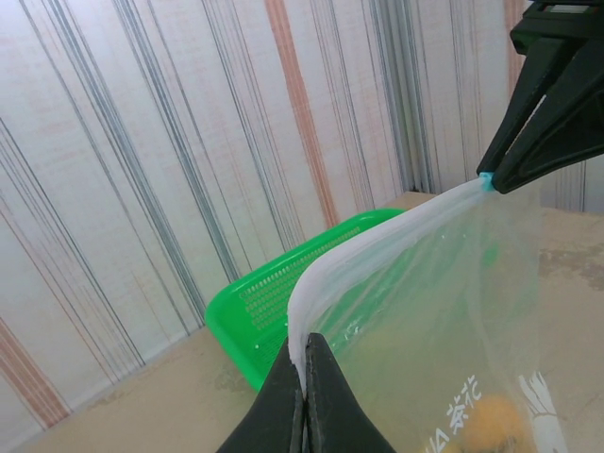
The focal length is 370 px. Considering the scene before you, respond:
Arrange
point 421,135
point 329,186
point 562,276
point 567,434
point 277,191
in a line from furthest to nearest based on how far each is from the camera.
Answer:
point 421,135 > point 329,186 > point 277,191 > point 562,276 > point 567,434

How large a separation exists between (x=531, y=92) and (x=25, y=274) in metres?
0.62

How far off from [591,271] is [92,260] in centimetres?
74.1

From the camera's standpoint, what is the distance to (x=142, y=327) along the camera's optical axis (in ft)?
2.06

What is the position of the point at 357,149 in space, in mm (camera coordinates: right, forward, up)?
(139, 867, 175)

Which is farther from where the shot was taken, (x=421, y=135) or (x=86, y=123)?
(x=421, y=135)

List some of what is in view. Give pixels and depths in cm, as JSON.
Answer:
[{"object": "zipper", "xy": [377, 241], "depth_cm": 14.3}]

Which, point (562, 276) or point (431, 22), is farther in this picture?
point (431, 22)

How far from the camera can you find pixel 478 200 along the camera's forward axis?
205mm

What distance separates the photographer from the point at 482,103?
778mm

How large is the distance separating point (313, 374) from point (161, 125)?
601 mm

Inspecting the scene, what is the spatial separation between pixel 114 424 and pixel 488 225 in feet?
1.79

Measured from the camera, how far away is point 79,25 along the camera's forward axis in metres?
0.51

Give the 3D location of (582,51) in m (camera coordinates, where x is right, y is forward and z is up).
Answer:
(0.136, 0.175, 0.083)

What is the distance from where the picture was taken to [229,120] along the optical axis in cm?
66.5

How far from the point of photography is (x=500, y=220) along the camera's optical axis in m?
0.23

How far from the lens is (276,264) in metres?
0.59

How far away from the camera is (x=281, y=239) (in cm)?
77.7
